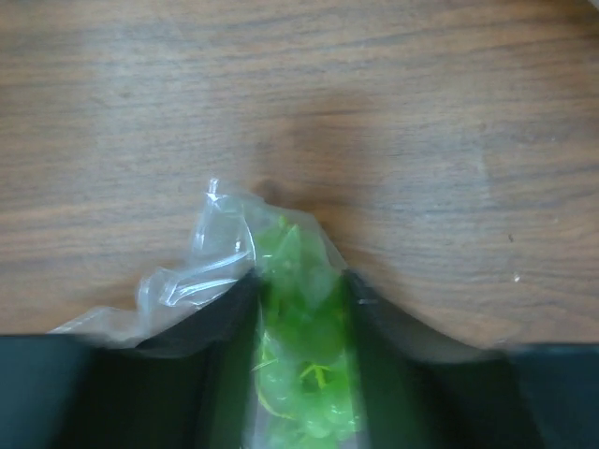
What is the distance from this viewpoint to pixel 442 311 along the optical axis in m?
0.19

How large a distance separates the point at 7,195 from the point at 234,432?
0.19 m

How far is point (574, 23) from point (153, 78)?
0.18m

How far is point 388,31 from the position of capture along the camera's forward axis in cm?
15.2

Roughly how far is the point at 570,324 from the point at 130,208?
0.23 metres

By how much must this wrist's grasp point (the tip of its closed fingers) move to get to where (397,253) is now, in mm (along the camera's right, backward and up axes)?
(46, -33, 6)

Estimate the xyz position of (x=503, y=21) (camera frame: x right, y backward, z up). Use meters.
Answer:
(0.080, -0.148, 0.085)

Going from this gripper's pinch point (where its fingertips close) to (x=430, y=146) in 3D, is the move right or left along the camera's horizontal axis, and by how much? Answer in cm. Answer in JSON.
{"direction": "right", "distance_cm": 5.7}

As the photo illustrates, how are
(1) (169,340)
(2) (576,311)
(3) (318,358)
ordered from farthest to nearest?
(2) (576,311) > (3) (318,358) > (1) (169,340)

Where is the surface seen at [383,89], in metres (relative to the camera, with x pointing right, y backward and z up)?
(0.033, -0.159, 0.061)

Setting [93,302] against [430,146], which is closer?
[430,146]

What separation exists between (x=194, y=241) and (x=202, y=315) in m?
0.10

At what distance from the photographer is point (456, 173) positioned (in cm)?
16.9

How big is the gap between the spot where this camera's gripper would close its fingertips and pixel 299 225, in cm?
2.8

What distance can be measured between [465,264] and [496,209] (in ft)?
0.10

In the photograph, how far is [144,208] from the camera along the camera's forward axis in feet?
0.60

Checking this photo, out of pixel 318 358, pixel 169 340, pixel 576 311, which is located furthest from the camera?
pixel 576 311

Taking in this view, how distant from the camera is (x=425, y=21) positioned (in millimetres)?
150

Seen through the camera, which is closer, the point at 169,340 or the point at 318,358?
the point at 169,340

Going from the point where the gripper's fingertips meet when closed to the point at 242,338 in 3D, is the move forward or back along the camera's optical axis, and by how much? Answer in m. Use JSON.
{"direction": "back", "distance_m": 0.066}

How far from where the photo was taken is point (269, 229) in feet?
0.56

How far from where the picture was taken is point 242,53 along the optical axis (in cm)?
15.8

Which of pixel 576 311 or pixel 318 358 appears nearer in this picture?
pixel 318 358

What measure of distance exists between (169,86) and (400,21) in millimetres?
103

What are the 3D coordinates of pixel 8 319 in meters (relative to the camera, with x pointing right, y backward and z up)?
(-0.172, -0.210, -0.051)

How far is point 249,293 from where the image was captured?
0.369ft

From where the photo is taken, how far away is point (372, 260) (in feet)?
0.61
